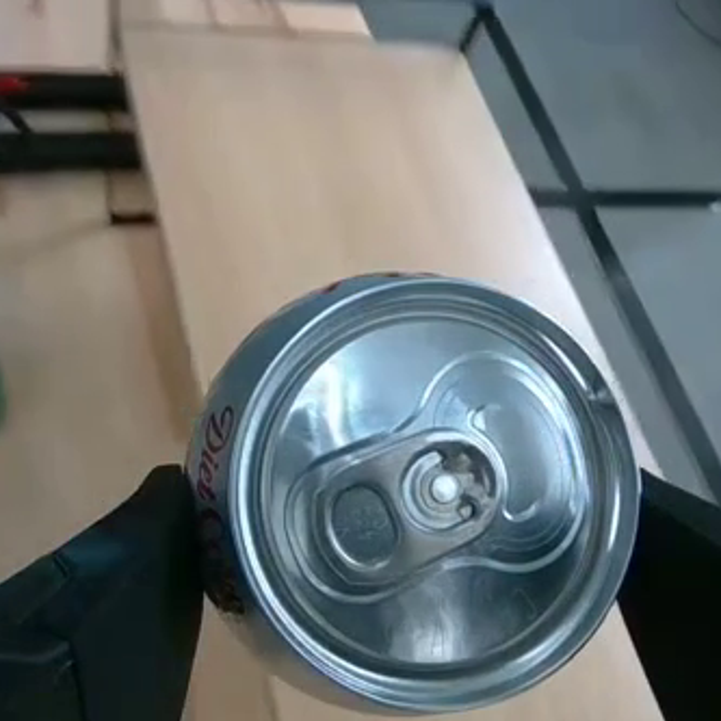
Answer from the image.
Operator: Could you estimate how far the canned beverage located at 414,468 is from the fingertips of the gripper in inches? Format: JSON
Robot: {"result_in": 0.9}
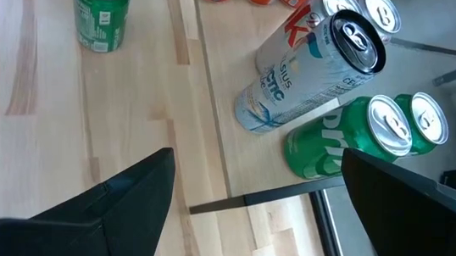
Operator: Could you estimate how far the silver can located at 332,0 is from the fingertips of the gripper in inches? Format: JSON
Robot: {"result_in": 8.4}
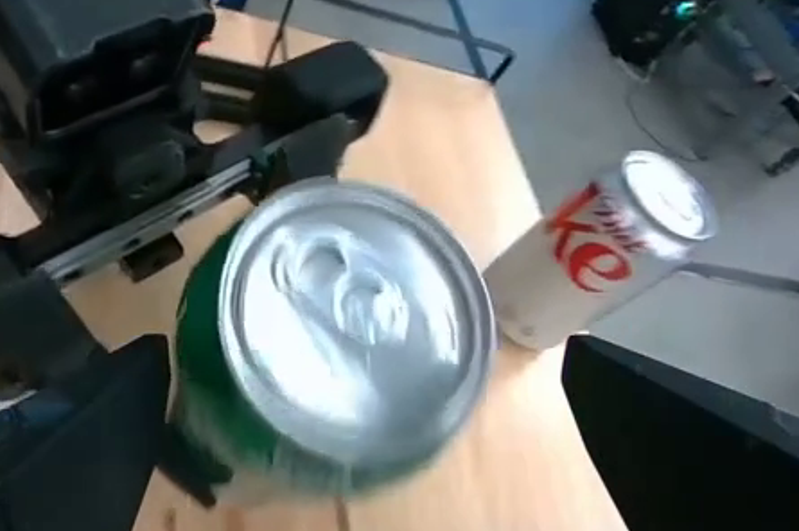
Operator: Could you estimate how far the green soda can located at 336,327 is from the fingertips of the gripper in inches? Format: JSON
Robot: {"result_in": 0.5}
